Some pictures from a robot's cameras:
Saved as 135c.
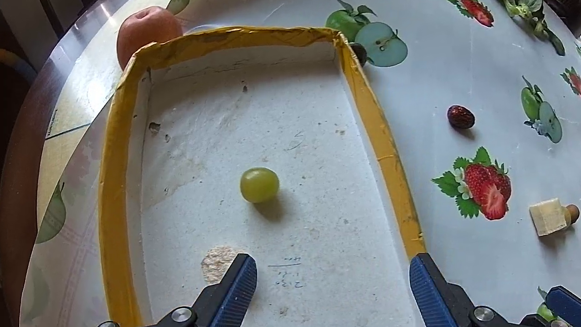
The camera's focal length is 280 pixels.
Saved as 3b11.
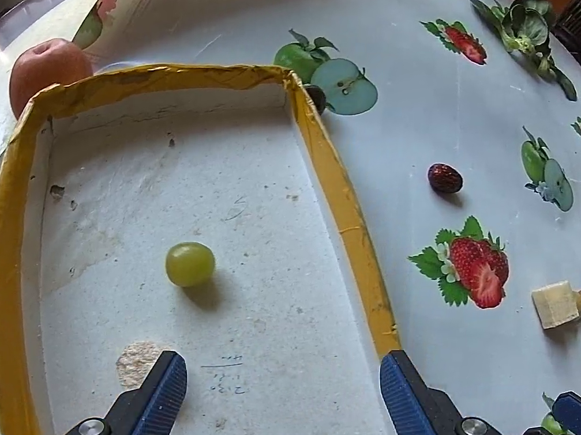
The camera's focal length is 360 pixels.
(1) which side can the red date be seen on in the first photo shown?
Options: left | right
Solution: right
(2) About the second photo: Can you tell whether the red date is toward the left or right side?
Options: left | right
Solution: right
